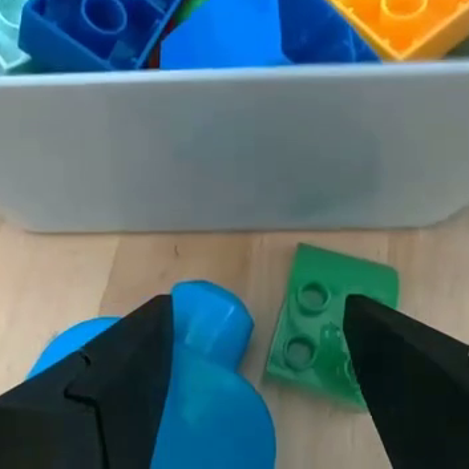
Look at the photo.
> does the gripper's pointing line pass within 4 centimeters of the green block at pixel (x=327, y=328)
Yes.
